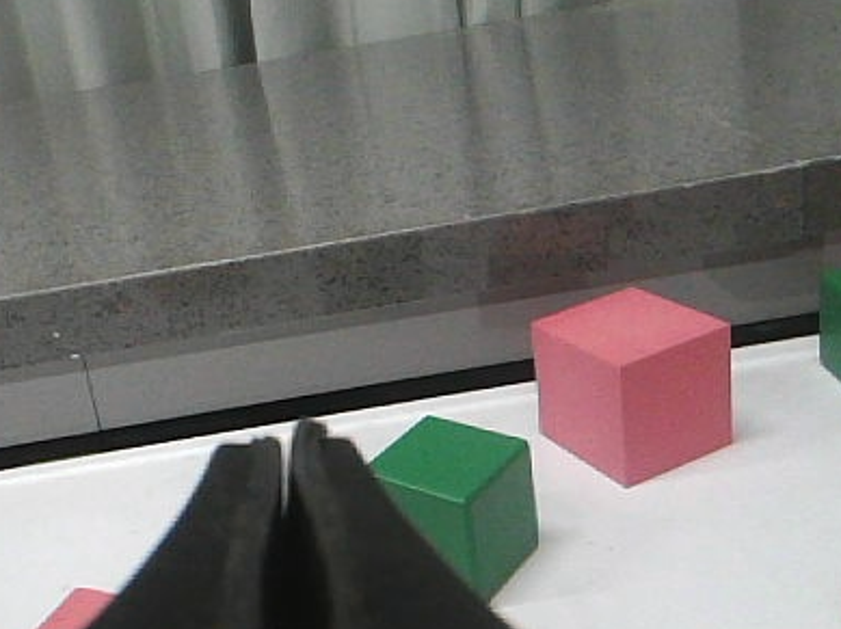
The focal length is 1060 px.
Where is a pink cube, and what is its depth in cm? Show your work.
Pixel: (634, 366)
Edge pixels: (539, 394), (729, 376)
Size in pixels = √((729 − 539)² + (394 − 376)²) = 191 px
Physical size ≈ 8.2 cm
Depth = focal length × physical size / size in pixels = 1060 × 8.2 / 191 = 45.5 cm
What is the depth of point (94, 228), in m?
0.625
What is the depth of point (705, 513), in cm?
43.8
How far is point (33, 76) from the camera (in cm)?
115.3
